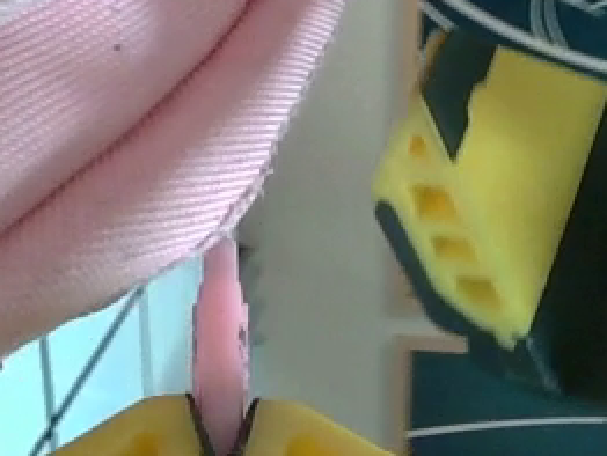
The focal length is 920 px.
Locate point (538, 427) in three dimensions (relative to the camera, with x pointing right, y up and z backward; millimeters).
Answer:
(167, -141, -702)

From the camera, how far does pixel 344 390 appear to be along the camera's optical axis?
2.356 ft

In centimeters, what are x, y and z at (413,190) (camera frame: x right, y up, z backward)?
(2.1, 0.8, -18.2)

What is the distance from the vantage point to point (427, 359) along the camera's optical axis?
699 mm

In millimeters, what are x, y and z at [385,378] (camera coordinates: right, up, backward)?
(59, -110, -710)

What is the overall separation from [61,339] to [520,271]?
0.536 ft

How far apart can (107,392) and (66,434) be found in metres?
0.040

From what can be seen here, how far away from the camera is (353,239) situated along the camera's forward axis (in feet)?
2.188

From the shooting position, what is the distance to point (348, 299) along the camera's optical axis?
0.687 m

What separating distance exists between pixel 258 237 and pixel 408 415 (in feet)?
0.585

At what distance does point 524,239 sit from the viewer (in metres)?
0.188

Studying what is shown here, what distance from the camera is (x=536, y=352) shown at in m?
0.197

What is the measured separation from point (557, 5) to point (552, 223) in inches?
17.11

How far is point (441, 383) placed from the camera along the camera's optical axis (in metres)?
0.703

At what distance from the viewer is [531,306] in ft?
0.632

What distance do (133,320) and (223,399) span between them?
0.957 feet

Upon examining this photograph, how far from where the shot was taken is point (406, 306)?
684 millimetres

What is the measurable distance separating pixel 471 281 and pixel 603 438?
54.0cm
